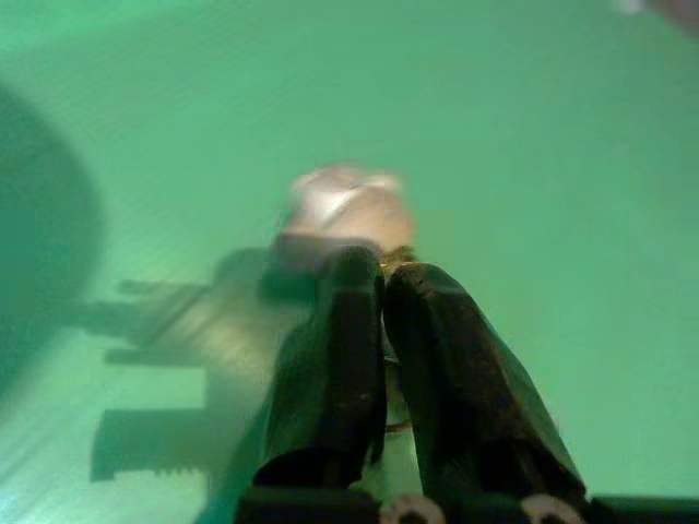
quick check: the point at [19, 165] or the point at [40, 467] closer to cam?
The point at [40, 467]
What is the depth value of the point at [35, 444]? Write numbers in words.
Ten centimetres
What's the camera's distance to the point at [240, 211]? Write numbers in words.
Fourteen centimetres
